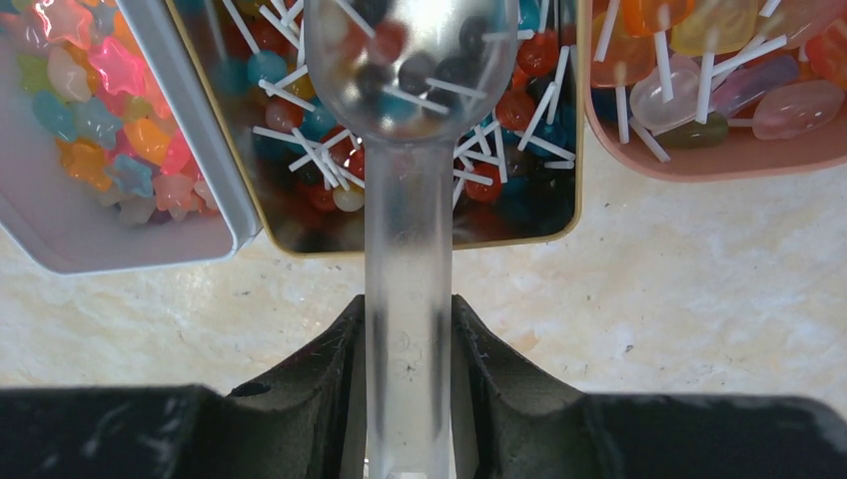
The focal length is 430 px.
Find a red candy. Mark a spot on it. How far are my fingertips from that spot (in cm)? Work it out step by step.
Where the fingertips would meet: pixel (412, 302), depth ≈ 14.9 cm
Red candy: pixel (515, 105), depth ≈ 15.2 cm
Forward = object depth - fingertip depth = 15.2 - 14.9 = 0.3 cm
Right of the fingertips ≈ 3.6 cm
Down from the fingertips ≈ -6.9 cm
Total distance = sqrt(forward^2 + right^2 + down^2) = sqrt(0.3^2 + 3.6^2 + (-6.9)^2) = 7.8 cm
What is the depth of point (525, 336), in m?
0.244
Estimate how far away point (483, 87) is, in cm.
12.1
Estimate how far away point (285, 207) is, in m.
0.178
